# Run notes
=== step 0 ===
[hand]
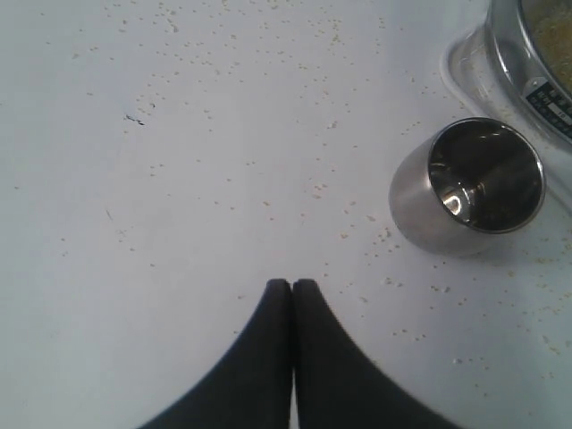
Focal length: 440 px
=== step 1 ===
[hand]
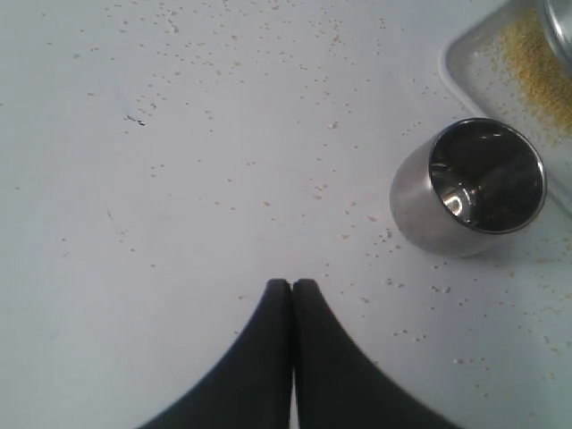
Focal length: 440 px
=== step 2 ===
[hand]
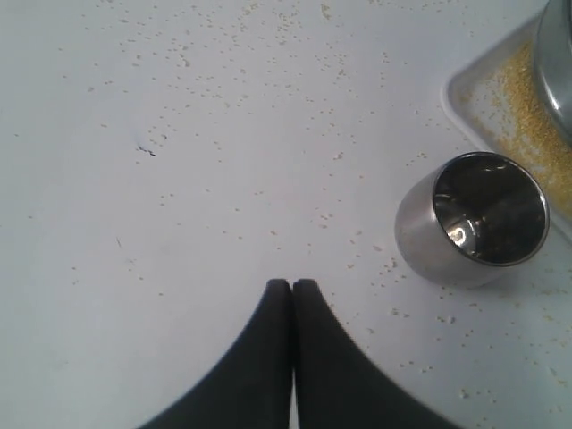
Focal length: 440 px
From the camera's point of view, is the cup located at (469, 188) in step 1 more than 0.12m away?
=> yes
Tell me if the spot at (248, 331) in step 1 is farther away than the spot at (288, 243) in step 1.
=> no
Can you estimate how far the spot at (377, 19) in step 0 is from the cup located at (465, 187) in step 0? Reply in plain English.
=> They're about 0.153m apart.
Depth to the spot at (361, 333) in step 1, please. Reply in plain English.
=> 0.291m, roughly.
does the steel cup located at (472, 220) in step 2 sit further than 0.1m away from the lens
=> yes
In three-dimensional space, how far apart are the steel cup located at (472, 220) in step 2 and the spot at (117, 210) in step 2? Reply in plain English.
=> approx 0.251m
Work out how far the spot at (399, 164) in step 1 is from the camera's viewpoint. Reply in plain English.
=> Approximately 0.331m.
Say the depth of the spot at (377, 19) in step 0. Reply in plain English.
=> The camera is 0.353m from the spot at (377, 19) in step 0.
